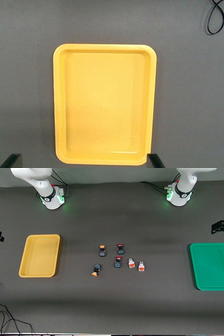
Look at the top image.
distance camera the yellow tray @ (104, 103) 588 mm
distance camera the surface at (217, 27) 570 mm
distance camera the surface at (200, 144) 622 mm
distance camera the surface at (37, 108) 585 mm
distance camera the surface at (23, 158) 608 mm
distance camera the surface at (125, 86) 583 mm
